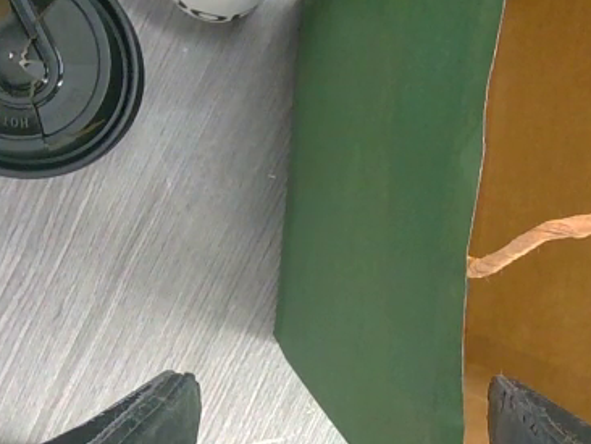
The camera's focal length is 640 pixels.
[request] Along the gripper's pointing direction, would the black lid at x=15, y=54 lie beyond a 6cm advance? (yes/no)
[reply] yes
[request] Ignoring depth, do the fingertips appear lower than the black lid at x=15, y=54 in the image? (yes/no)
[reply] yes
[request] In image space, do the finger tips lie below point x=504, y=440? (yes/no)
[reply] no
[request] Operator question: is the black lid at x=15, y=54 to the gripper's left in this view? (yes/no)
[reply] yes
